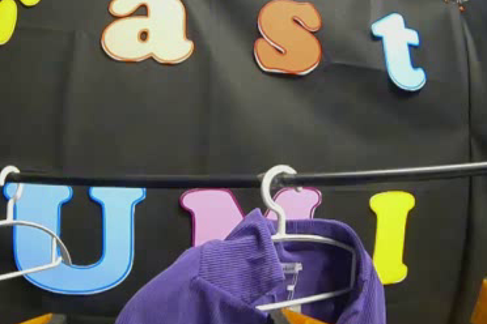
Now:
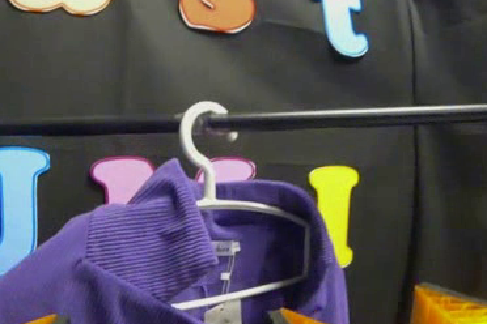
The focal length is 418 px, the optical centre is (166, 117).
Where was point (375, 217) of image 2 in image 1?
[429, 236]
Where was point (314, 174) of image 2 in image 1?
[375, 199]
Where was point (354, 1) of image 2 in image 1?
[412, 37]
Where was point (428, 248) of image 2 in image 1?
[478, 262]
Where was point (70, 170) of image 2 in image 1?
[162, 200]
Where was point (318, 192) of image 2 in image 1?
[378, 216]
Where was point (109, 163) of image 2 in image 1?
[196, 194]
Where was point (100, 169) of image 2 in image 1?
[188, 198]
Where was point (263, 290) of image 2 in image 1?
[319, 298]
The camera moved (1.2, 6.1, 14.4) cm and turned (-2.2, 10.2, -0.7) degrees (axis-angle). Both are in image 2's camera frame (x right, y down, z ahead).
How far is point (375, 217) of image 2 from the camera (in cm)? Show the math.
Same point in image 1: (429, 236)
Lens distortion: too large to triangulate
Depth by eye ≈ 92.0 cm
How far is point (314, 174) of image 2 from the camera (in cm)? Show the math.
Same point in image 1: (375, 199)
Lens distortion: too large to triangulate
Depth by eye ≈ 87.9 cm
